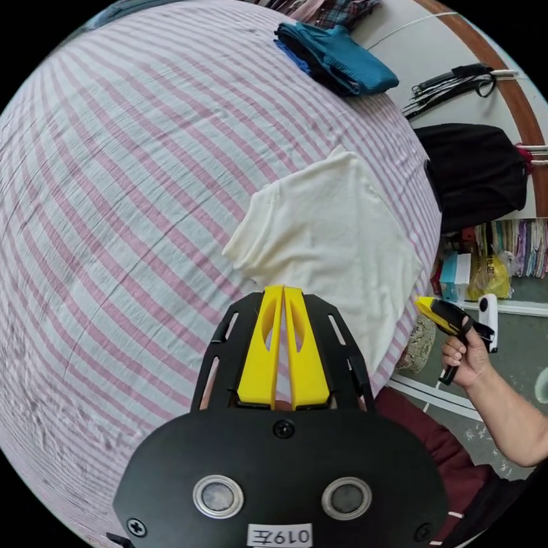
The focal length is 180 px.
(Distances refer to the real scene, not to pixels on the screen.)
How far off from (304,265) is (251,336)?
0.377 ft

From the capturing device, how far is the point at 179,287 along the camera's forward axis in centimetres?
15.0

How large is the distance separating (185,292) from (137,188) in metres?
0.111

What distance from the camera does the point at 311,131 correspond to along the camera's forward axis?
0.208 meters

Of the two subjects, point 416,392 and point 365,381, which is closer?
point 365,381

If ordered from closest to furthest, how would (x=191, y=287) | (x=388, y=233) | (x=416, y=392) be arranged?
(x=191, y=287) < (x=388, y=233) < (x=416, y=392)

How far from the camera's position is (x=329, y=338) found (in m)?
0.080

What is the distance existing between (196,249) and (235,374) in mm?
123

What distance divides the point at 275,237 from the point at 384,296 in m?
0.188

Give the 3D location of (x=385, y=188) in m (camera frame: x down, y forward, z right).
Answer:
(-0.155, 0.268, 0.195)

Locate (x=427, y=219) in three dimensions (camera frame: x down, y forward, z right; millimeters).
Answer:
(-141, 337, 371)

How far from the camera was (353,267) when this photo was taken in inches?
8.38

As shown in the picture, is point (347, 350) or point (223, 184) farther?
point (223, 184)

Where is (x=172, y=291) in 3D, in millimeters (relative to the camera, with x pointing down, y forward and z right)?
(14, 147, -90)

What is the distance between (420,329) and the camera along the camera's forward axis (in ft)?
2.466

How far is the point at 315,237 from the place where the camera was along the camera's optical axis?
187mm

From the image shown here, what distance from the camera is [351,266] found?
211 mm

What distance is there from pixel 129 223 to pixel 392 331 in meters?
0.363

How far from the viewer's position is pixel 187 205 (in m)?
0.153

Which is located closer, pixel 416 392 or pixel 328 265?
pixel 328 265

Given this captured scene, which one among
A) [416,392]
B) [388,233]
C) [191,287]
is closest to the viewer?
[191,287]

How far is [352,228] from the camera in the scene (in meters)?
0.210

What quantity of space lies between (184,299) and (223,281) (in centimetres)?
4.0
